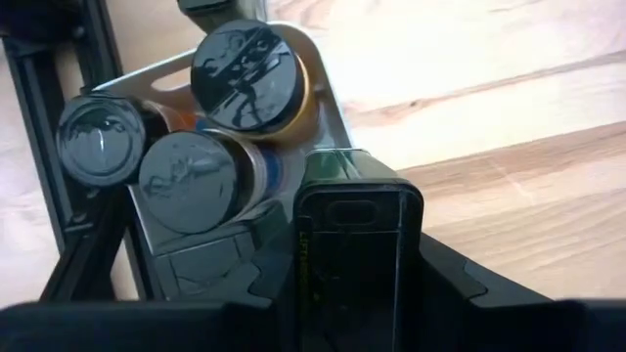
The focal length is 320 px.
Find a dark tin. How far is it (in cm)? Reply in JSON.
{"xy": [246, 69], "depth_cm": 12.7}
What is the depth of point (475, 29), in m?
0.22
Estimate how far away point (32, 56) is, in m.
0.24
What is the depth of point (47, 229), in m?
0.26
